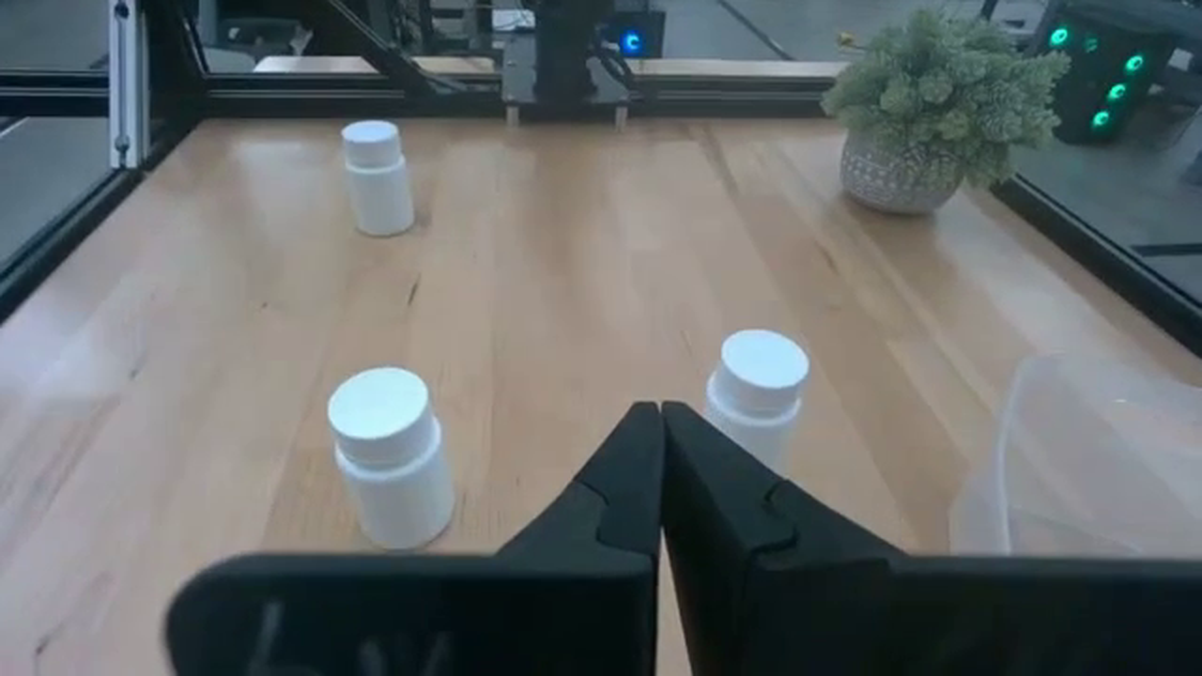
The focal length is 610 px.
grip width for the white bottle cap at [761, 372] (cm): 3
the bushy green potted plant at [941, 100] vs the white bottle cap at [761, 372] nearer: white bottle cap
